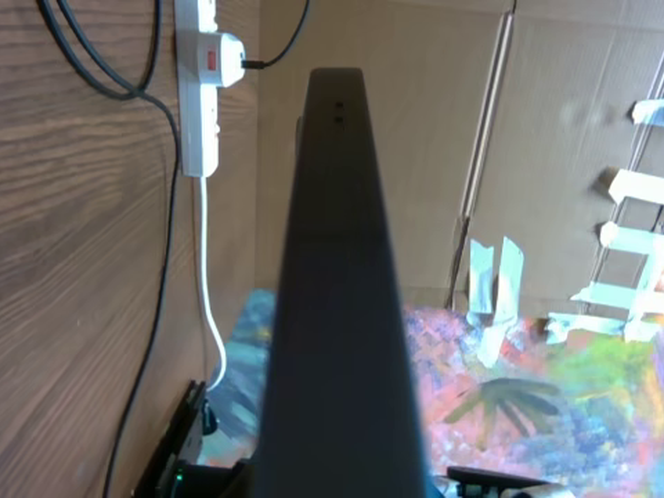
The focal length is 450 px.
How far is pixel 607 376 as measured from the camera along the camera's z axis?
1070 mm

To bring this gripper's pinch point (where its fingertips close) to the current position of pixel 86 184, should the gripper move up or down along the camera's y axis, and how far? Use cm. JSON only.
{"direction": "up", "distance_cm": 7.9}

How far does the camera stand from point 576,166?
0.881 meters

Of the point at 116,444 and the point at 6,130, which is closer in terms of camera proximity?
the point at 6,130

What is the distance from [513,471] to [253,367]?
76.4cm

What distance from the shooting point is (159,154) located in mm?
434

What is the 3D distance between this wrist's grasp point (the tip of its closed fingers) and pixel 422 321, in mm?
970

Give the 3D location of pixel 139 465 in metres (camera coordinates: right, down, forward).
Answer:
(-0.197, 0.221, 0.460)

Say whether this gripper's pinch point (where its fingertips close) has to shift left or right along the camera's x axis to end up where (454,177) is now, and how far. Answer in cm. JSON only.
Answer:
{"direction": "right", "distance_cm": 24.6}

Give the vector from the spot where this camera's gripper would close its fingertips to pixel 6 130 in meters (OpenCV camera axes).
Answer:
(-0.174, -0.097, 0.146)

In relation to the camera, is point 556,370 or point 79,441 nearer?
point 79,441

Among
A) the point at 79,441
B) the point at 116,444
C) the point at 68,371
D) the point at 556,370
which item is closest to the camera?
the point at 68,371

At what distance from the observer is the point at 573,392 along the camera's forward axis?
1092 mm

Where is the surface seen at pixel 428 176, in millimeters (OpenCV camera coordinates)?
(194, -146, 902)

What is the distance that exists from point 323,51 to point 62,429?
2.374 ft

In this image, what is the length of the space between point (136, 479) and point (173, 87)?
39.6 centimetres

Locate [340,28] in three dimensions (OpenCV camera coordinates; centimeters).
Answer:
(1.7, -39.8, 80.7)

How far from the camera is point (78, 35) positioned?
11.14 inches

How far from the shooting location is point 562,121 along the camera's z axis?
2.791ft

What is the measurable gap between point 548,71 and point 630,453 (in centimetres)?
101.5

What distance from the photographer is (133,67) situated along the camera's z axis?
0.366 metres

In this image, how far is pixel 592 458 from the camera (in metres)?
1.172

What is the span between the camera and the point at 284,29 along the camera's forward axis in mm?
813

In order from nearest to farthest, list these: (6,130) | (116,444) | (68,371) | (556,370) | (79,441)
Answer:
(6,130) → (68,371) → (79,441) → (116,444) → (556,370)

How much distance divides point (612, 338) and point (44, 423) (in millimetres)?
1121

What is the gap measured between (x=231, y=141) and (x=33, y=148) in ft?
1.470

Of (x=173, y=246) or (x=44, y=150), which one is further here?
(x=173, y=246)
